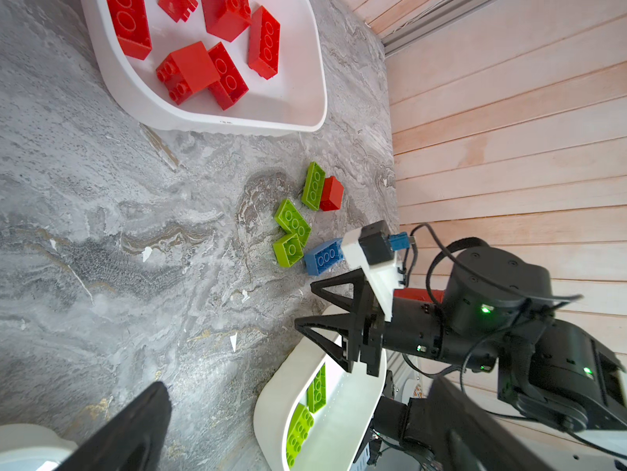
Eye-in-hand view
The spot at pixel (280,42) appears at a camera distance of 35.5 cm.
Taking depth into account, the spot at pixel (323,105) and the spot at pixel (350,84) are 23.7 cm apart.
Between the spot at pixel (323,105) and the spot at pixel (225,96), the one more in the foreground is the spot at pixel (225,96).
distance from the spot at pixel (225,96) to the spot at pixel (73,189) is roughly 16.0 cm
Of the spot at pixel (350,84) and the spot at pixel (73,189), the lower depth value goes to the spot at pixel (73,189).
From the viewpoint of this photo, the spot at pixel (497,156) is 63.8 cm away.
